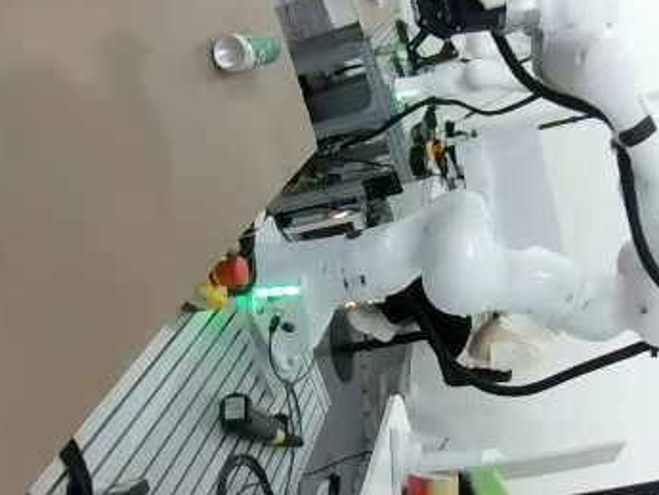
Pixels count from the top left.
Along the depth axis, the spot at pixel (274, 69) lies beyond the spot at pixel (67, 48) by 62.8cm.
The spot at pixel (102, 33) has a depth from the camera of 67.4cm.
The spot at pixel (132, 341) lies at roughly 64.2cm from the camera.
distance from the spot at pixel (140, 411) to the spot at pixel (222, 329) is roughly 25.5cm
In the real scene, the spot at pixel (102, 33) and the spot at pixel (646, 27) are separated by 381.8cm, point to point.
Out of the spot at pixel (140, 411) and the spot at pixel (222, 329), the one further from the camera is the spot at pixel (222, 329).
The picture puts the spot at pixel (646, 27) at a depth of 366.7cm.
